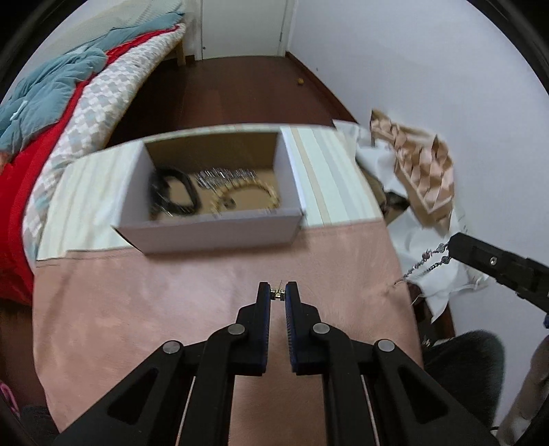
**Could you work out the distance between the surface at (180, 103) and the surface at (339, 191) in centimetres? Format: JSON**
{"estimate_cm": 127.1}

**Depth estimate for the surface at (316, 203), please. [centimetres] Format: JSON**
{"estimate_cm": 26.9}

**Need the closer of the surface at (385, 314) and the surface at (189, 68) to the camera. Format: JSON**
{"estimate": "surface at (385, 314)"}

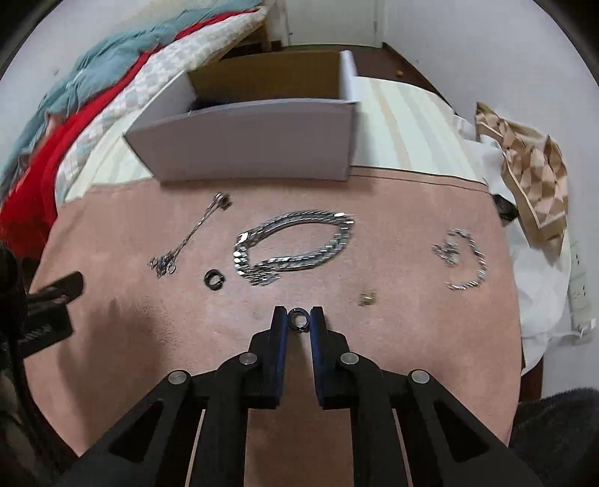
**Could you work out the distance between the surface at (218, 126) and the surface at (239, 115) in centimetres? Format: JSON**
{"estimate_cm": 1.7}

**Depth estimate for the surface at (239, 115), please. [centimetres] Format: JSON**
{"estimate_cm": 11.9}

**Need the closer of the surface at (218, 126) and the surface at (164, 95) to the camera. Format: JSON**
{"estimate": "surface at (218, 126)"}

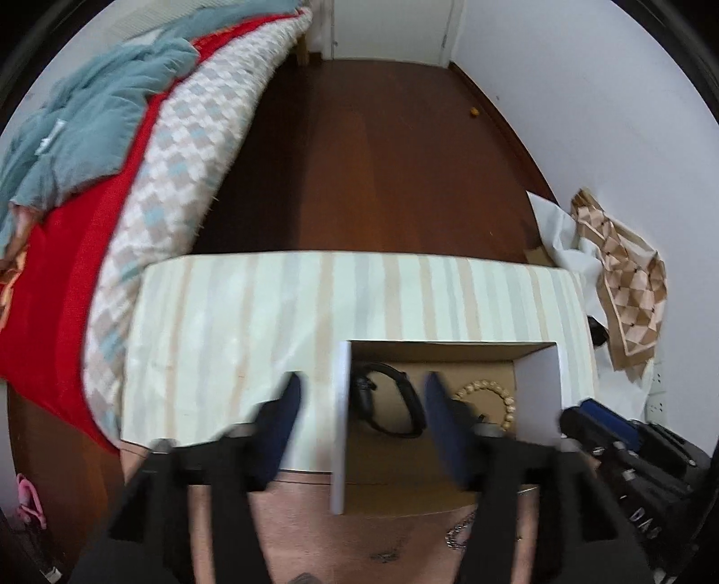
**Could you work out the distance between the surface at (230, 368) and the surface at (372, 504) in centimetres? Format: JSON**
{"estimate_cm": 16.8}

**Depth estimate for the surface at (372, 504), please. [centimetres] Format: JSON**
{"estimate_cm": 15.5}

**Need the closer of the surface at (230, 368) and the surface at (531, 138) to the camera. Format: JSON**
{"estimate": "surface at (230, 368)"}

